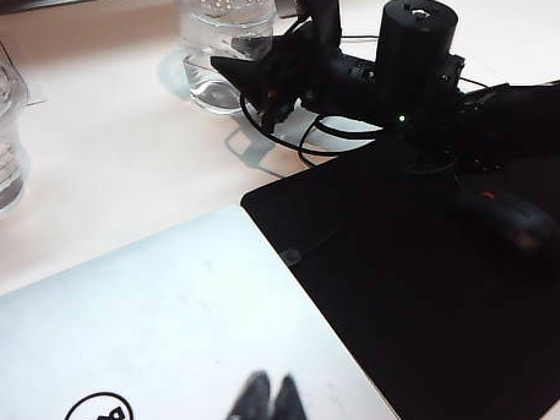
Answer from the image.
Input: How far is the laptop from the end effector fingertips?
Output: 312 mm.
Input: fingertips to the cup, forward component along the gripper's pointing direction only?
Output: 422 mm.
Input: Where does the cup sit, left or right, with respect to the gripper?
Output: Left.
